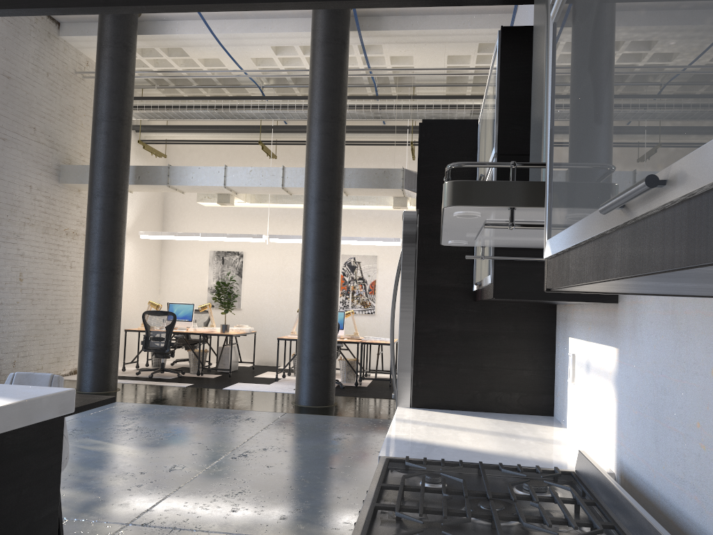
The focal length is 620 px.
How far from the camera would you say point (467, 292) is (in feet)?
8.99

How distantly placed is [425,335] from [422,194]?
2.08ft

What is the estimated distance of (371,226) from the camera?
1253cm

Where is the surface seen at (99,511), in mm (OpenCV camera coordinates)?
(-1582, 1442, 3797)

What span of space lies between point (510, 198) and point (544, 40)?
0.50 metres

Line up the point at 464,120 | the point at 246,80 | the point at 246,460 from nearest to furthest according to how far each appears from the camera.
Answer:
the point at 464,120 < the point at 246,460 < the point at 246,80

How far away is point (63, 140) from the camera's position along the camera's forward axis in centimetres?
957

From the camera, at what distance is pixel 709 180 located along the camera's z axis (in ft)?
1.20

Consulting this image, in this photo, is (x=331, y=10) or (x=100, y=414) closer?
(x=100, y=414)

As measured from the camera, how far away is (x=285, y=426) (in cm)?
660

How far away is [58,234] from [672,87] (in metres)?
10.3

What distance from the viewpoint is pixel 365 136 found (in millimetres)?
11470

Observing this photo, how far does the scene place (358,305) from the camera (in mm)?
12440

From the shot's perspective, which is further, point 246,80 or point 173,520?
point 246,80

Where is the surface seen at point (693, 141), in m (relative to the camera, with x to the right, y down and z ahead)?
(0.22, -0.09, 0.40)

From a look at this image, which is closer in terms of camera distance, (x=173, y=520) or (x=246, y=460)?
(x=173, y=520)

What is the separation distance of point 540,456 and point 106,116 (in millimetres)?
8202

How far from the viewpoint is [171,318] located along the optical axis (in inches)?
395

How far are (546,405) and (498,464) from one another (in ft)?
3.17

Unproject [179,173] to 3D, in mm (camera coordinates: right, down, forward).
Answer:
(-2648, -1548, 9263)

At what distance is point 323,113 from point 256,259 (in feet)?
17.4

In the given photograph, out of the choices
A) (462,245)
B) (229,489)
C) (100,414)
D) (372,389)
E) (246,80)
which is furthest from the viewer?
(246,80)

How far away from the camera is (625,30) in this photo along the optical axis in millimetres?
556
